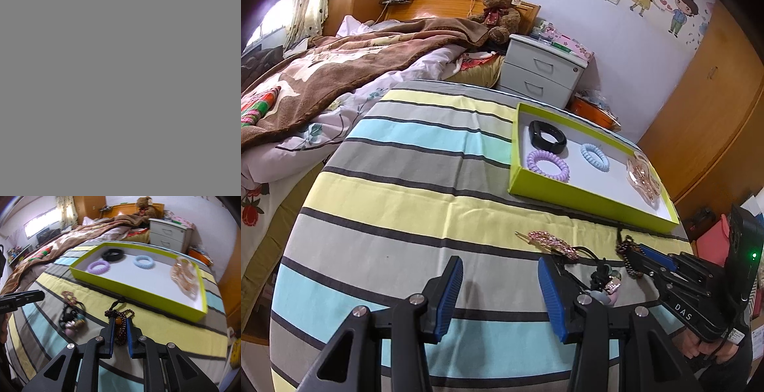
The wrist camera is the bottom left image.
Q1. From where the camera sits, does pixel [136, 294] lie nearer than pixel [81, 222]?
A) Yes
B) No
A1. A

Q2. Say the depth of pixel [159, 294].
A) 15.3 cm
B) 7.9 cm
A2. A

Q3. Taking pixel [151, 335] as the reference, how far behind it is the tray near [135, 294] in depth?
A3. 2.2 cm

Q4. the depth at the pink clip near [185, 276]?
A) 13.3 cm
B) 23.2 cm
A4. A

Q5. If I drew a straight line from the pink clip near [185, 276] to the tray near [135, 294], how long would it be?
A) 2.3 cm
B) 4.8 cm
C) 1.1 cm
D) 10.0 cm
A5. D

